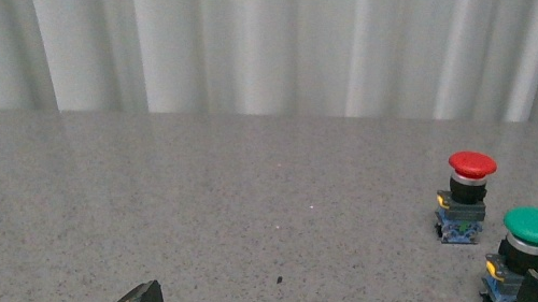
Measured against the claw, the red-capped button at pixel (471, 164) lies right.
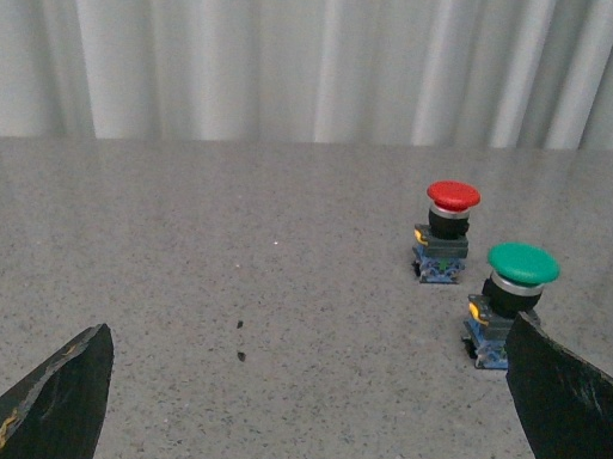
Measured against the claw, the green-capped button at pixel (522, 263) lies right.
